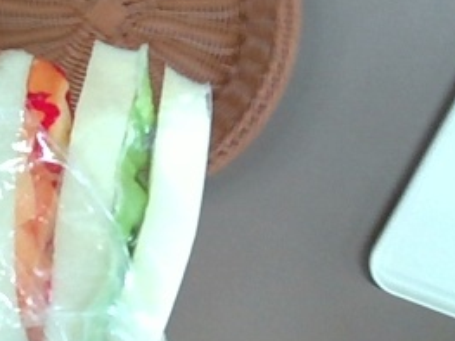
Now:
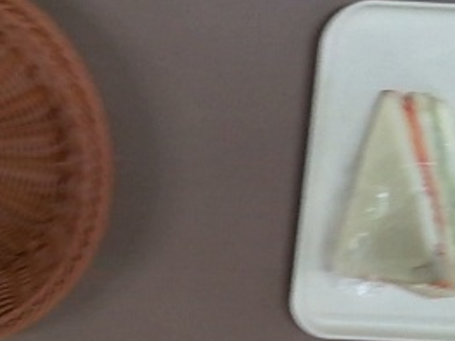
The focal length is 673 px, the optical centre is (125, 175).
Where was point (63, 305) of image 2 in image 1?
hidden
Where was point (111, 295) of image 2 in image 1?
[219, 198]
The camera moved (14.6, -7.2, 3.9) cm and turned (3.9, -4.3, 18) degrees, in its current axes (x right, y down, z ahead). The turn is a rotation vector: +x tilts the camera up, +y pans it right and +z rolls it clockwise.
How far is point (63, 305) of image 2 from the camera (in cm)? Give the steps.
In image 1: hidden, so can't triangulate
Depth ≈ 55.3 cm
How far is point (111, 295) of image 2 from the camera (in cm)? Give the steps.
In image 1: (219, 198)
Lens distortion: small
Without the rotation = (219, 198) rotated by (-3.9, 4.3, -18) degrees = (280, 205)
Shift in x = 280 - 111 = 169 px
Pixels from centre = 280 - 125 = 155 px
Depth = (focal length × move right - pixels from centre × move ahead) / shift = (673 × 14.6 - 155 × 3.9) / 169 = (9825.8 - 604.5) / 169 = 9221.3 / 169 = 54.6 cm
